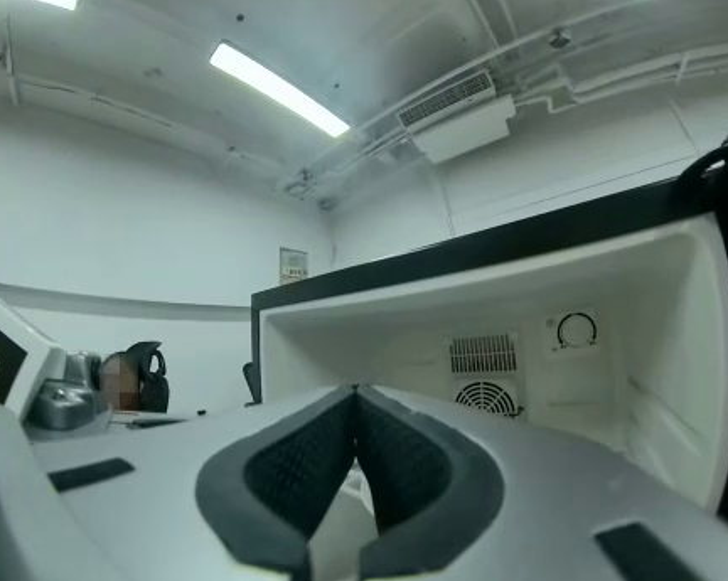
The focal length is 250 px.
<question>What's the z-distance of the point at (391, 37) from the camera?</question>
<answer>around 1.54 meters</answer>
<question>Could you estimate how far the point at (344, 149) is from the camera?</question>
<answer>around 2.66 meters</answer>
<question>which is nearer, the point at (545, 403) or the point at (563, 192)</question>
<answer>the point at (545, 403)</answer>
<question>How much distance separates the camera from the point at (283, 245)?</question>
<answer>around 3.03 meters</answer>
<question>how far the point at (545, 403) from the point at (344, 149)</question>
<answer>around 3.01 meters</answer>
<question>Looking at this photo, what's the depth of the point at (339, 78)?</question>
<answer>around 1.92 meters</answer>
